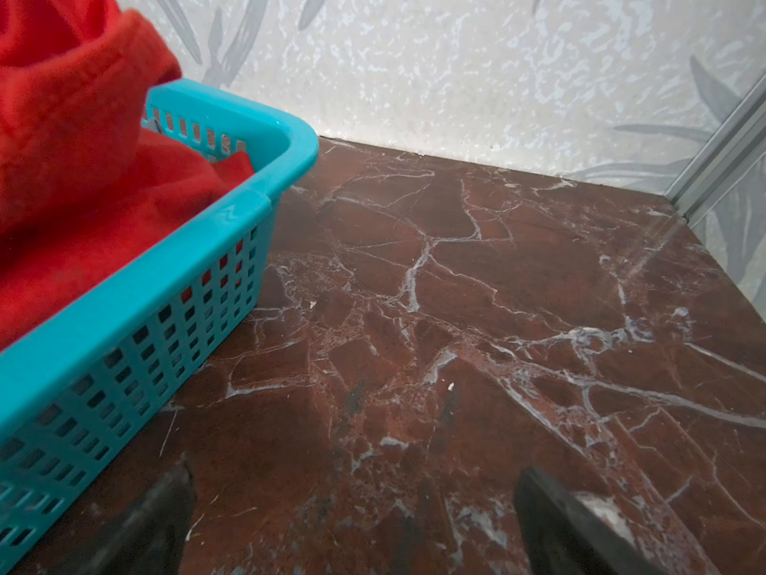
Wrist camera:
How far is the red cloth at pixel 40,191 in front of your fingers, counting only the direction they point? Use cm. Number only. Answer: 1.7
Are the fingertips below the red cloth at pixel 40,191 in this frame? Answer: yes
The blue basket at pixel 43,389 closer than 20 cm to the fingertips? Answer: yes
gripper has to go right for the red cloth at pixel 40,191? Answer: no
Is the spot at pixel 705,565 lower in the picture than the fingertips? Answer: yes
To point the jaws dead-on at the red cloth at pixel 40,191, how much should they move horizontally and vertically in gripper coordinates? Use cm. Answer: left by 7.1, then up by 7.3
